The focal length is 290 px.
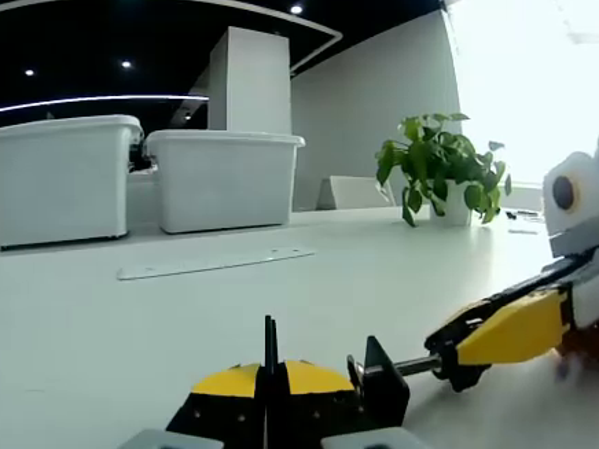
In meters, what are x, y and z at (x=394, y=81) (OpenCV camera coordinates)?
(1.030, -1.487, 2.679)

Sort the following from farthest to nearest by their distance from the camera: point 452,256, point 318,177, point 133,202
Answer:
point 318,177
point 133,202
point 452,256

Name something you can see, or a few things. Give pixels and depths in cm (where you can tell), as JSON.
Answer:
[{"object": "flat metal strip", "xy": [216, 262], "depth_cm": 40.8}, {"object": "potted plant", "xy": [443, 166], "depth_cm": 68.4}, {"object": "black knob", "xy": [460, 371], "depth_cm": 11.1}, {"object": "fixture", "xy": [381, 386], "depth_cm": 9.3}, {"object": "white desk", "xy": [32, 356]}]

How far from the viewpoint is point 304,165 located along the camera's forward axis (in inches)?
167.05

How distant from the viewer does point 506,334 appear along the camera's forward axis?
3.51 inches

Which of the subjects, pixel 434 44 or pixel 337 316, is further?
pixel 434 44

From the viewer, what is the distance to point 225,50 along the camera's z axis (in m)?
2.631

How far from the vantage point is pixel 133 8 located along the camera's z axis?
2053mm

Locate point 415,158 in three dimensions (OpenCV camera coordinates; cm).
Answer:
(30.0, -16.7, 69.1)

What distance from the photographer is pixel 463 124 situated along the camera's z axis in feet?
6.867

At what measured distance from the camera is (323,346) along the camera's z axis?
0.621ft

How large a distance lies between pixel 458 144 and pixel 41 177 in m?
1.033

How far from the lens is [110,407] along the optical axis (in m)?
0.106

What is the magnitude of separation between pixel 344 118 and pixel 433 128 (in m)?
2.859

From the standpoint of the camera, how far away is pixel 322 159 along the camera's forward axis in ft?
12.709

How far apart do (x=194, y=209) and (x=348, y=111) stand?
3.127m

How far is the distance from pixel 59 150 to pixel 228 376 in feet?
2.082
